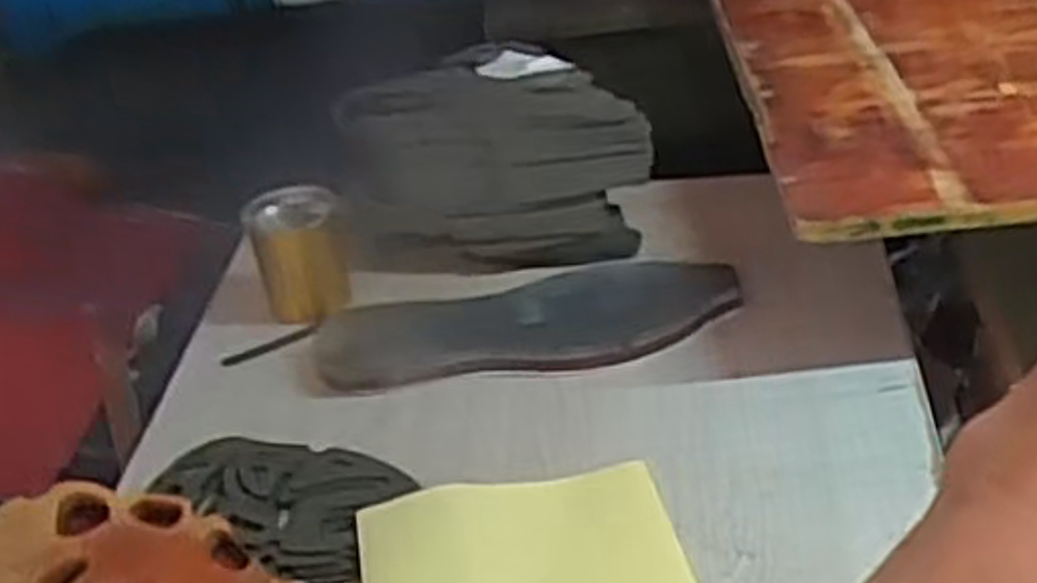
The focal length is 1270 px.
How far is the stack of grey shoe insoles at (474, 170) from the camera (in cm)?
109.3
